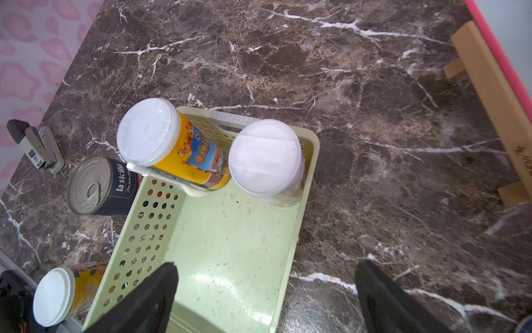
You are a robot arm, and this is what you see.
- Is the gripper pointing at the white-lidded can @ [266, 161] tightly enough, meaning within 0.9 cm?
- No.
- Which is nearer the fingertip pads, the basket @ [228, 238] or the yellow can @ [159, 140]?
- The yellow can.
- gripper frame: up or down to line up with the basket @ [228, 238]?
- Down.
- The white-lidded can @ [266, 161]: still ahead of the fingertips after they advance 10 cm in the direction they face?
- No.
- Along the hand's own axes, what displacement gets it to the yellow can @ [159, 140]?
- 9.9 cm left, 3.1 cm up, 10.3 cm forward.
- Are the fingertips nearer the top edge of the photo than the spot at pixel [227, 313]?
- Yes.
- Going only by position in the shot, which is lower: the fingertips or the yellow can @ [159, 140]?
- The fingertips.
